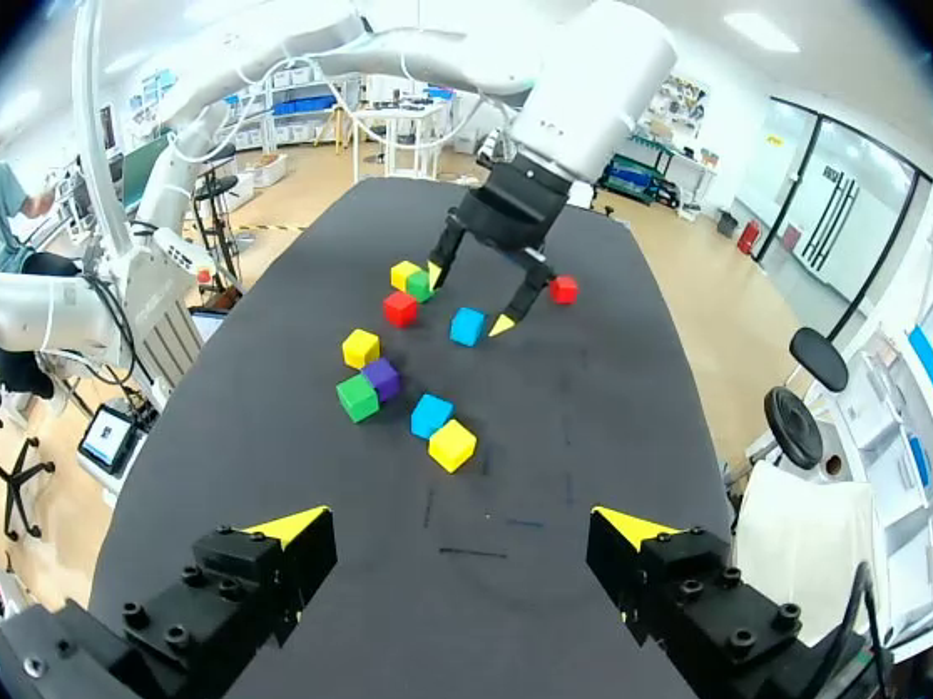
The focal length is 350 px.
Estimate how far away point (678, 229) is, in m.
2.963
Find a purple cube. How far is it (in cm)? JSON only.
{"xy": [383, 377], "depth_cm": 34.0}
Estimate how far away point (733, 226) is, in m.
3.212
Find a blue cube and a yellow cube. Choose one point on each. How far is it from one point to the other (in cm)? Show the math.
Blue cube: at (432, 413), depth ≈ 32.4 cm
Yellow cube: at (453, 443), depth ≈ 30.7 cm
Difference across the image ≈ 3.3 cm
Depth difference = 32.4 - 30.7 = 1.7 cm
Total distance = √(difference across the image² + depth difference²) = √(3.3² + 1.7²) = 3.7 cm
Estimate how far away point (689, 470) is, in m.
0.354
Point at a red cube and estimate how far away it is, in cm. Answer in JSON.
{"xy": [402, 308], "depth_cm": 41.0}
